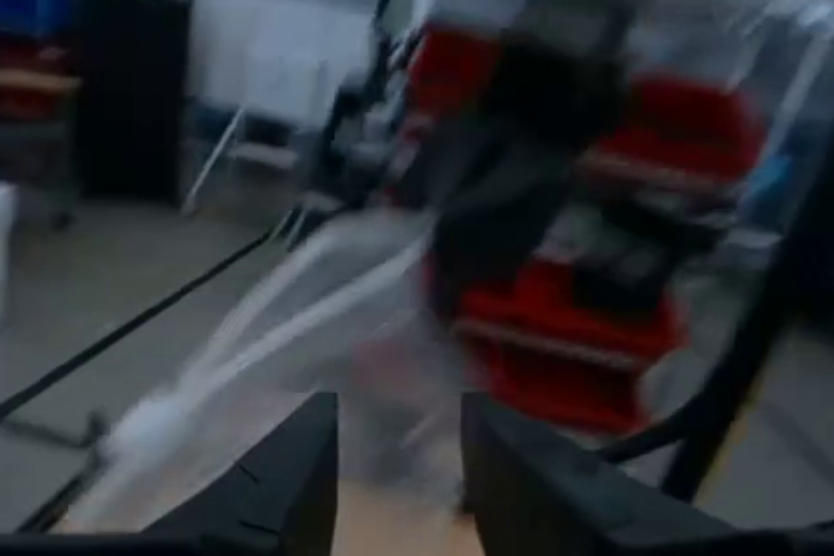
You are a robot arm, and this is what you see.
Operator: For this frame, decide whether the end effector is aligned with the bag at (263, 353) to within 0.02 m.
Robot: no
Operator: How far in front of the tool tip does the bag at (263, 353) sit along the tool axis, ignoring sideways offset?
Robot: about 0.041 m
